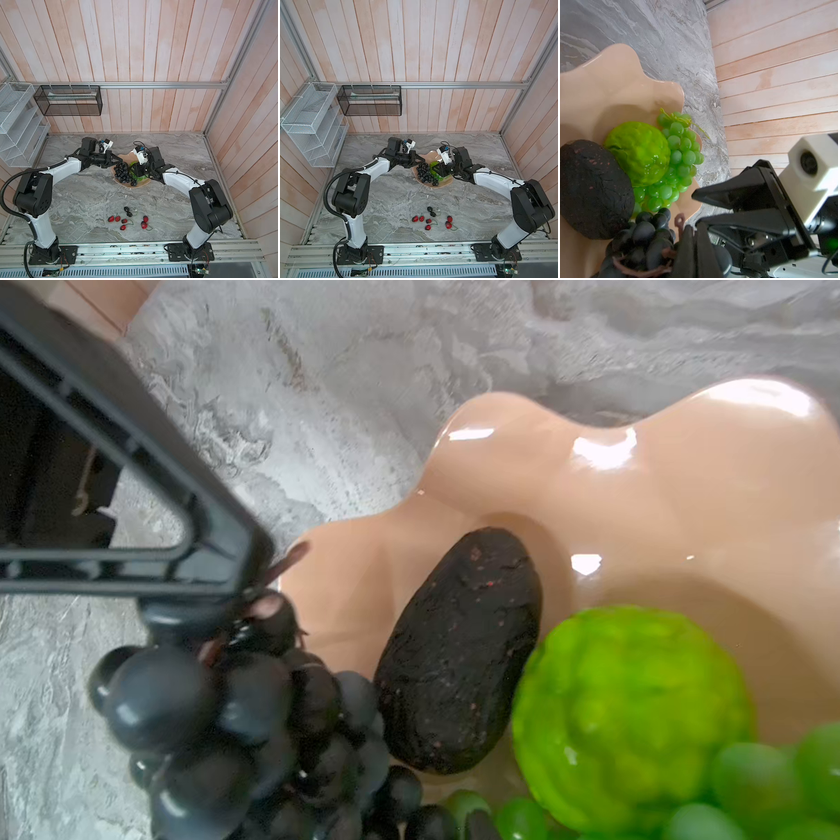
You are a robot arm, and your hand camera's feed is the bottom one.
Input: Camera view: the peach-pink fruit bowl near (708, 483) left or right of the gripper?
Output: Right
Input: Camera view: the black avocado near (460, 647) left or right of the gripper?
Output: Right
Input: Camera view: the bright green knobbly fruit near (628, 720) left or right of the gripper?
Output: Right
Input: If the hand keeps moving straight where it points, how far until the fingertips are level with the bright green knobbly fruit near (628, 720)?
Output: 3.0 centimeters
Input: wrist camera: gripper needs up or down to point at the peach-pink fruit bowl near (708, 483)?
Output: Up
